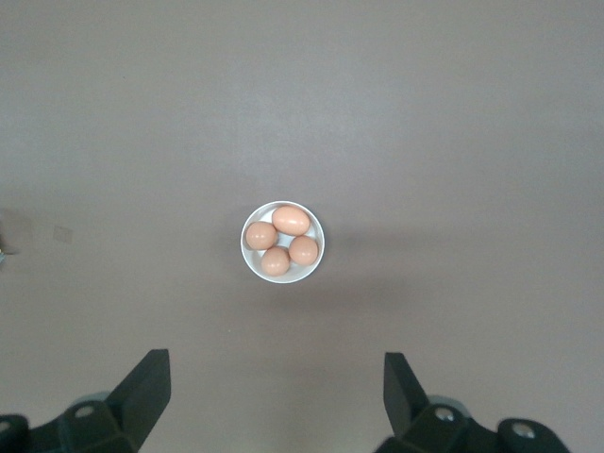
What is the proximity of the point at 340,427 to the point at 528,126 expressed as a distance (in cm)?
56.4

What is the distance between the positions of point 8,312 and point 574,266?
2.998ft

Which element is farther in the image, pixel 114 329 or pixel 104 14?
pixel 114 329

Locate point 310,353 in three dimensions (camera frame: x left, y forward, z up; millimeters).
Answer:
(-11, 596, -205)

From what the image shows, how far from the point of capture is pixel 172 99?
21.28 inches

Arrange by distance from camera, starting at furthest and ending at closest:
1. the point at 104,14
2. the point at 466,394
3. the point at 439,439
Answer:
1. the point at 466,394
2. the point at 104,14
3. the point at 439,439

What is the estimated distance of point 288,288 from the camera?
580 millimetres

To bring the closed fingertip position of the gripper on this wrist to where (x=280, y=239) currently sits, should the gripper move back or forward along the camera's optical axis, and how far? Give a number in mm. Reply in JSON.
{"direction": "forward", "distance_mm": 394}

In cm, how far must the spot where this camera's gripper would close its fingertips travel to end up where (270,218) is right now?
39.8

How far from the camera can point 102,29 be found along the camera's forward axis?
0.53 m

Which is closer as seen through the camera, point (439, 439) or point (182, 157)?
point (439, 439)

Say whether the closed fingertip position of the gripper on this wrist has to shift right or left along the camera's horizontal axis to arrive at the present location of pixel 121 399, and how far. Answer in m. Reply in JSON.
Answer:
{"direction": "left", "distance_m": 0.046}

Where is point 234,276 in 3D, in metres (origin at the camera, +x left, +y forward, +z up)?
(0.111, 0.579, -0.078)

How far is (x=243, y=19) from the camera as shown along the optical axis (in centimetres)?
52.2

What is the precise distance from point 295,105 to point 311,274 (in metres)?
0.26

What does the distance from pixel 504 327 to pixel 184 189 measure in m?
0.55

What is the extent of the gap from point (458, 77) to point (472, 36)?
0.196ft

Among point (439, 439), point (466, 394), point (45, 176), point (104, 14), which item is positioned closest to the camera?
point (439, 439)

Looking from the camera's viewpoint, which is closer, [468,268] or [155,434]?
[468,268]

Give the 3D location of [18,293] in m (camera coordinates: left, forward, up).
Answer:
(0.466, 0.589, -0.107)

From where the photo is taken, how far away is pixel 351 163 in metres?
0.55

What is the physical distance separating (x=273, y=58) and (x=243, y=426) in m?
0.59

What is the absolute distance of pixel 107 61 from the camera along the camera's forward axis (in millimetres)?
534

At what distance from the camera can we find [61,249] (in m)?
0.58

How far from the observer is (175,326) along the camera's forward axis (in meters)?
0.59

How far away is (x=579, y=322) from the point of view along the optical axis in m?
0.58

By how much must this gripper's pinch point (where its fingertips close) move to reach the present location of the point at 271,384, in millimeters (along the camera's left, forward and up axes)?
(44, 441, -201)
